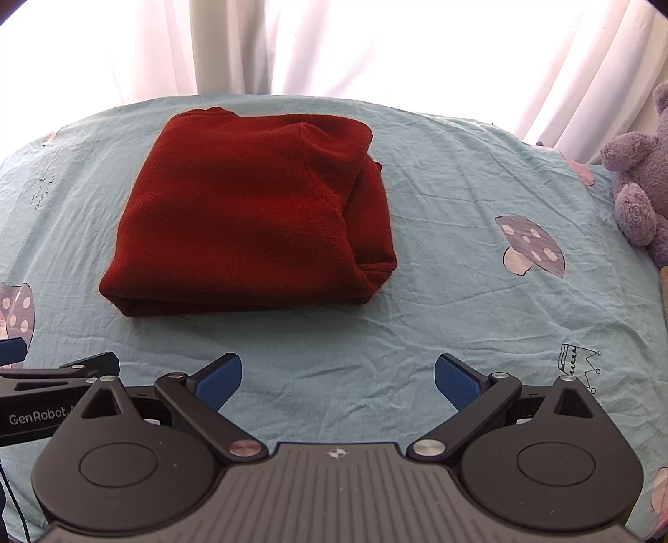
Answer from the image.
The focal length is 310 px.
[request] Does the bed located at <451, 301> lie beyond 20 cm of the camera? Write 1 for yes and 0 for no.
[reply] 1
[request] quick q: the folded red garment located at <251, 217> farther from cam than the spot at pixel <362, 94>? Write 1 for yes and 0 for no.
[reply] 0
